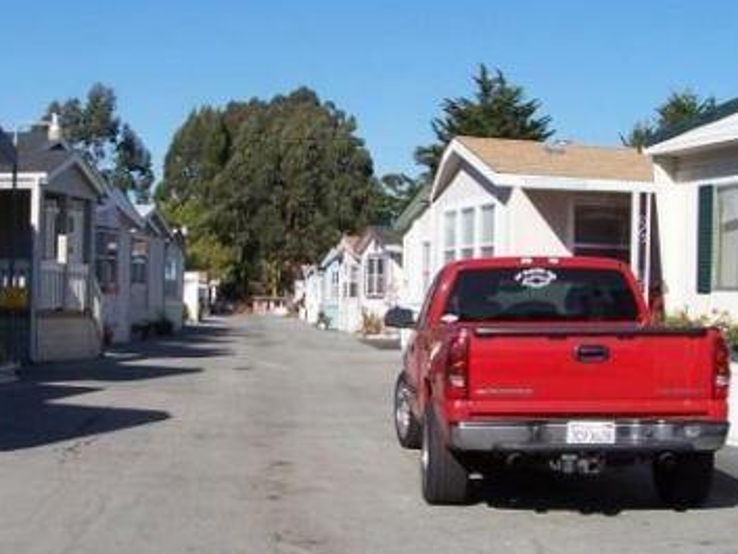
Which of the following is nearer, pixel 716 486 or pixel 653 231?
pixel 716 486

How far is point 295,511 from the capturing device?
9.85 m

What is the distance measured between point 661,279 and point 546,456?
1120 cm

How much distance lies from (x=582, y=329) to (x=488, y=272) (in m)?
2.29

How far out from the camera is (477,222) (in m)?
25.3

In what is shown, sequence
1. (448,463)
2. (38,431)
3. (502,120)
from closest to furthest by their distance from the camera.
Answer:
(448,463) → (38,431) → (502,120)

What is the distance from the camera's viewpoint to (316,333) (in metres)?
47.8

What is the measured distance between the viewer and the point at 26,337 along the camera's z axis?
2494 centimetres

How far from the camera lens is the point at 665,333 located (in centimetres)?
939

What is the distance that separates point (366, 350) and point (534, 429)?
1029 inches

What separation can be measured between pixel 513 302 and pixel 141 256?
3145 centimetres

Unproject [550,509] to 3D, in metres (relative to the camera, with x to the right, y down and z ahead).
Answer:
(1.41, 1.80, 10.27)

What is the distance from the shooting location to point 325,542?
28.5ft

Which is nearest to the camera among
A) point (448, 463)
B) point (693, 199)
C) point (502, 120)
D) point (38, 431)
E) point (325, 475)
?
point (448, 463)

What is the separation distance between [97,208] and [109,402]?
1351 cm

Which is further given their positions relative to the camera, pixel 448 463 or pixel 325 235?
pixel 325 235

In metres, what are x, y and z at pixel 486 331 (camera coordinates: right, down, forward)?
(0.82, 0.38, 9.25)

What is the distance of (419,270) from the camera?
34224mm

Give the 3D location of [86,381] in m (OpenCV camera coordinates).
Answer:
(-4.55, 1.69, 20.99)

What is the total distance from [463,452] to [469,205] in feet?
53.2

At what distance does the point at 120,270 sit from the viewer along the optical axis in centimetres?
3532

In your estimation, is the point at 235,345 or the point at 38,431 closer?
the point at 38,431

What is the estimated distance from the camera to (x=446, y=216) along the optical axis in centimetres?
2750
